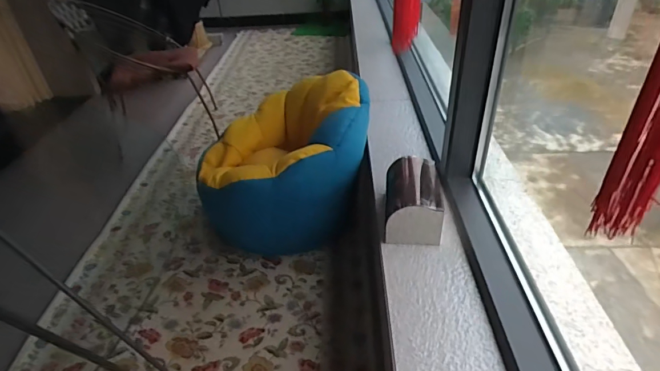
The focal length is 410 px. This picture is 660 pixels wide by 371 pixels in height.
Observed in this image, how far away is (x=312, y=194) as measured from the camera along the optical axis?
133.7cm

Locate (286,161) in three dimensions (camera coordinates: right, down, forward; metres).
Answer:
(-0.131, -0.073, 1.225)

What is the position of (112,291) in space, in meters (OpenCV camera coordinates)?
(-0.709, 0.345, 1.335)

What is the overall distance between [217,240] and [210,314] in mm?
286

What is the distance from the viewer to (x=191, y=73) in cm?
209.7

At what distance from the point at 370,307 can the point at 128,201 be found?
1087mm

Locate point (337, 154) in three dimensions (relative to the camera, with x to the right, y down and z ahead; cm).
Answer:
(2.3, -9.5, 124.4)

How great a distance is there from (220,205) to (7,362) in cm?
68.4

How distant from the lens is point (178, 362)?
1.10 m

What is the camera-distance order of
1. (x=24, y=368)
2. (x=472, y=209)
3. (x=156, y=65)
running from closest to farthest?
(x=472, y=209), (x=24, y=368), (x=156, y=65)

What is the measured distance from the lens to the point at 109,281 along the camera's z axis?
1340 millimetres

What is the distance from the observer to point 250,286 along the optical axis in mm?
1325

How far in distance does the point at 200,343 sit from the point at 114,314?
0.37 m

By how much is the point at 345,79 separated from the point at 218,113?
1335 mm

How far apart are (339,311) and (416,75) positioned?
40.69 inches

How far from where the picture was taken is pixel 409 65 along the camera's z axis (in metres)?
1.80

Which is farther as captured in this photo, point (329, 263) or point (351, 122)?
point (329, 263)

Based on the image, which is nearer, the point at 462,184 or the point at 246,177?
the point at 462,184

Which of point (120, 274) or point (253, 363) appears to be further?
point (120, 274)

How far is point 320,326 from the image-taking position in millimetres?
1182

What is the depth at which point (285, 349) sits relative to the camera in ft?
3.70

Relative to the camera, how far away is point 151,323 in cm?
121.9

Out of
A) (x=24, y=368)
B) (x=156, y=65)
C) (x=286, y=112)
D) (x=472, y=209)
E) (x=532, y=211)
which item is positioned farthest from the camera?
(x=156, y=65)
